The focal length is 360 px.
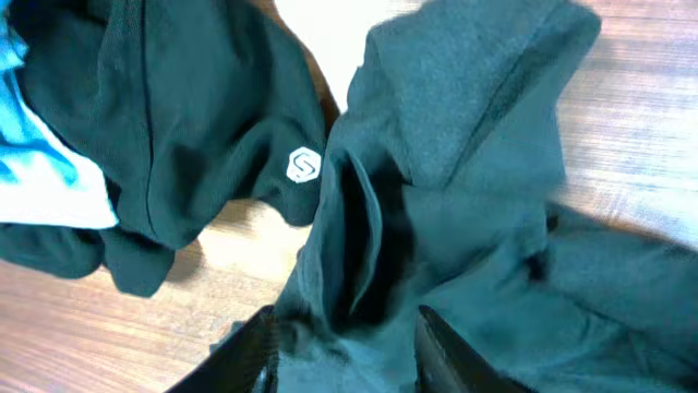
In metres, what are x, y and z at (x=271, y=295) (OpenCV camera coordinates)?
(-0.052, 0.064, 0.233)

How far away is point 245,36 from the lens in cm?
16.1

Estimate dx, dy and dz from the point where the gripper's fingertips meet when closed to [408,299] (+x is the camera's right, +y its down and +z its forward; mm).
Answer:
(28, 13, 67)

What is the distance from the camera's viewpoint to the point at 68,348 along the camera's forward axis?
0.986 feet

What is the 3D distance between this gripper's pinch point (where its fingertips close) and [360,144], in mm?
80

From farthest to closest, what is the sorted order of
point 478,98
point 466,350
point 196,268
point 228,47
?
1. point 196,268
2. point 228,47
3. point 478,98
4. point 466,350

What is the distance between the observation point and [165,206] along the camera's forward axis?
0.178 meters

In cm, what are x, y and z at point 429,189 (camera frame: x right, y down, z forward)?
(3.4, -0.3, 15.1)

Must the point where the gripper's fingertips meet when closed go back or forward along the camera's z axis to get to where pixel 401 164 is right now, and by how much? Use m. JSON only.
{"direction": "forward", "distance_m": 0.057}

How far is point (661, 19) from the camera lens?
0.472ft

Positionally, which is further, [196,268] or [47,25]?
[196,268]

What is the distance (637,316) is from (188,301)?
0.264m

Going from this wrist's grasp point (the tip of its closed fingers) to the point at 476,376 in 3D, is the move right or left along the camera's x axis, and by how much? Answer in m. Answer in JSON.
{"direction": "right", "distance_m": 0.022}

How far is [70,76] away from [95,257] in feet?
0.331

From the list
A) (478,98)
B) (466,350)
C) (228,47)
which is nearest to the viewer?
(466,350)

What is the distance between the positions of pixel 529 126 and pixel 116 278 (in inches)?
9.38

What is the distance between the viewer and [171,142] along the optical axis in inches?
6.70

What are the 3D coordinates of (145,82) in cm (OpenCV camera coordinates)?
(-9.5, -5.4, 16.4)

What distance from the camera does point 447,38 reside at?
130 mm

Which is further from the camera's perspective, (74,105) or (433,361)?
(74,105)

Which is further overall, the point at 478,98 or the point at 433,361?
the point at 478,98

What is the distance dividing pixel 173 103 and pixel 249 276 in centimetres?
11.9

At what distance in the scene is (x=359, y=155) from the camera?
0.152 m

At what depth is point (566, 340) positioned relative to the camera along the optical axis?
0.164 metres

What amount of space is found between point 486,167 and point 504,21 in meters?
0.053

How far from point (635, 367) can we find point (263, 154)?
0.205 m

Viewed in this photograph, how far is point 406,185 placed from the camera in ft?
0.514
